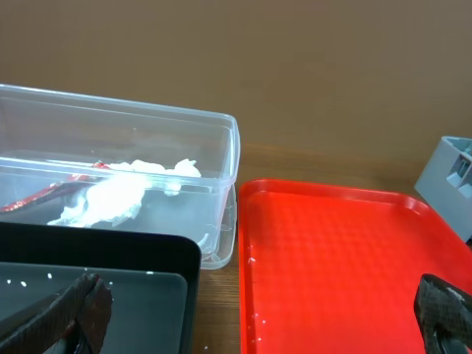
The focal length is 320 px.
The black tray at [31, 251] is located 28.6 centimeters from the end effector's fingertips.
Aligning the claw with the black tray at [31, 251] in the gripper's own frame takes 21.0 centimeters to the left and 11.4 centimeters down.
